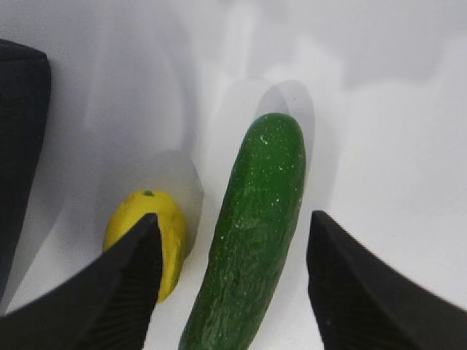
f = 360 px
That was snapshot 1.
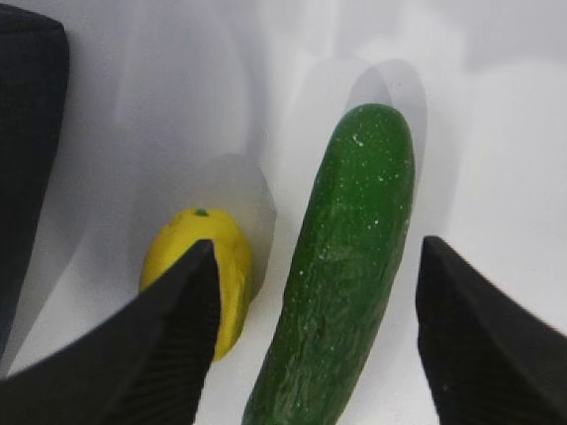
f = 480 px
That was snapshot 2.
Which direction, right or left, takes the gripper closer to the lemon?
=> left
